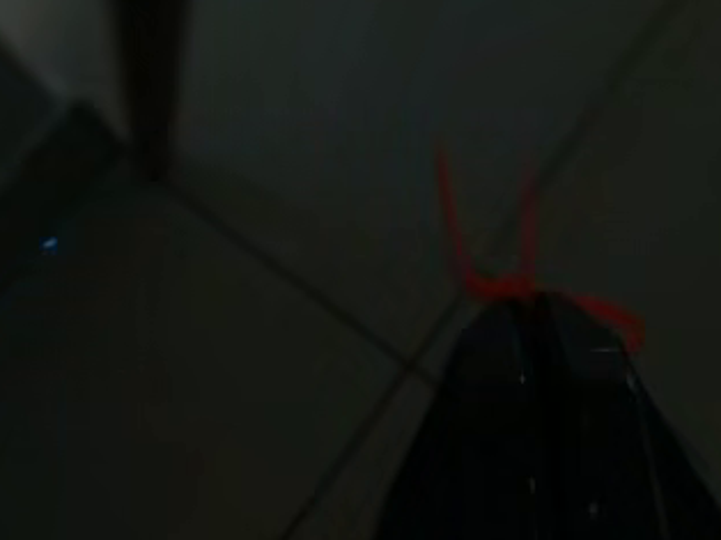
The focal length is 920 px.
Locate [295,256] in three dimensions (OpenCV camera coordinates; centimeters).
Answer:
(-4.8, -1.1, 71.0)

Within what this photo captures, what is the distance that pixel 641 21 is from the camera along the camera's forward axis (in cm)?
75.8

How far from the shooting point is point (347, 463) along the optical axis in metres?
0.675

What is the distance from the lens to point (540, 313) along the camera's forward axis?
3.89 inches

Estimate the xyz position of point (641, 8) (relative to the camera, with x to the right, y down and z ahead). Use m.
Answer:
(0.243, -0.226, 0.761)

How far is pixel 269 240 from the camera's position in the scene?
0.714 meters

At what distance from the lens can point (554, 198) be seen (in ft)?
2.348

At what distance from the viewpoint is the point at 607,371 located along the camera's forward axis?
0.087 m

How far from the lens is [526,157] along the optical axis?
726mm

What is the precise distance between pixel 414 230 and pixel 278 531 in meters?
0.240

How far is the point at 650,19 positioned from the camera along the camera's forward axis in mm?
758

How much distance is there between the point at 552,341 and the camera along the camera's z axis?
0.092m

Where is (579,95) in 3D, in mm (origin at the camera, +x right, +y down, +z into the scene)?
(182, -145, 743)

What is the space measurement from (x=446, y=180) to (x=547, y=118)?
10.1 centimetres
